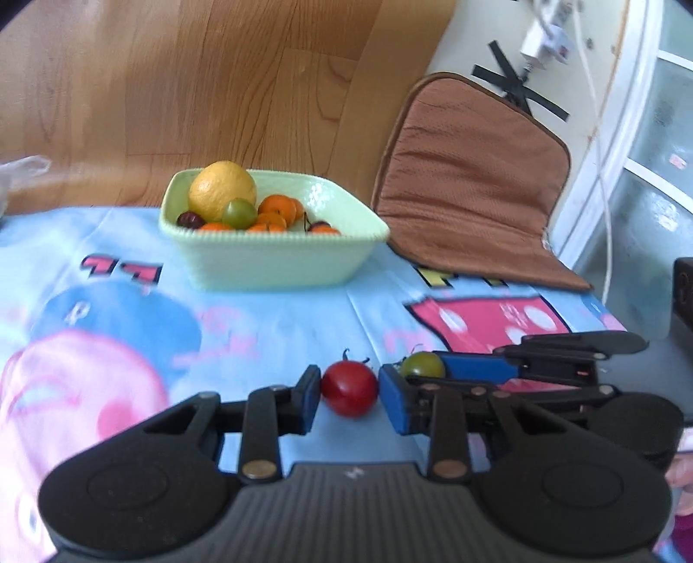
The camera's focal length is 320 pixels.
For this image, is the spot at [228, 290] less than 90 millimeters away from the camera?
no

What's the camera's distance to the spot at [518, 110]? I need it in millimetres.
379

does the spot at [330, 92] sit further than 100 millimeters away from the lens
yes

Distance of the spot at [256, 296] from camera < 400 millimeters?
yes

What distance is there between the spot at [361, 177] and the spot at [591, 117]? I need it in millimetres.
491

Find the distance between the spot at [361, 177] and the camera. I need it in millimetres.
412

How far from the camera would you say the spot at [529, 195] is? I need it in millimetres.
480

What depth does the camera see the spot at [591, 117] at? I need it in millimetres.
426

